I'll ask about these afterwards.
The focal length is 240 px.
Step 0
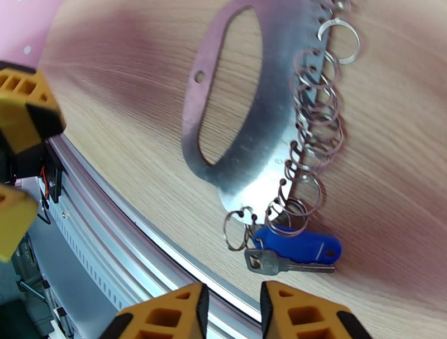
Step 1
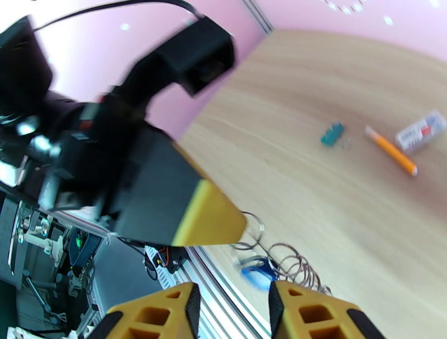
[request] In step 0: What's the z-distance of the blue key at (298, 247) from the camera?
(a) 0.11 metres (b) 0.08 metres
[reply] a
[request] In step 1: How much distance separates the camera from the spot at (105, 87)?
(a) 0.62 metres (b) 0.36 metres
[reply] a
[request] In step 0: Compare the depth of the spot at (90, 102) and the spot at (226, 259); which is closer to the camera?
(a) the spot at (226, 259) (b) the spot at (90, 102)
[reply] a
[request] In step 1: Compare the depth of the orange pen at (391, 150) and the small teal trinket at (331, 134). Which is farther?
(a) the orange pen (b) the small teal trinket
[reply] b
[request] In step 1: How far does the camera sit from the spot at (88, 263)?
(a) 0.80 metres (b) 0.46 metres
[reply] a
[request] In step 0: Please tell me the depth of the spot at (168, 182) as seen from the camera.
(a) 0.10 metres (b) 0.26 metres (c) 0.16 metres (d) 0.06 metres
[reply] c
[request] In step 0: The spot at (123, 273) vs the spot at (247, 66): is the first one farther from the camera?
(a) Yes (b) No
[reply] a
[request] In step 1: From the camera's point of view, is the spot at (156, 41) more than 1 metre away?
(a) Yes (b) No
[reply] b
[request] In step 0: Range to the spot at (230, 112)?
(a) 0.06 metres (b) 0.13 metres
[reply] b
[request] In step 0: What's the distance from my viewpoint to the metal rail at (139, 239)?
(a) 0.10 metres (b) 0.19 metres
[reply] b
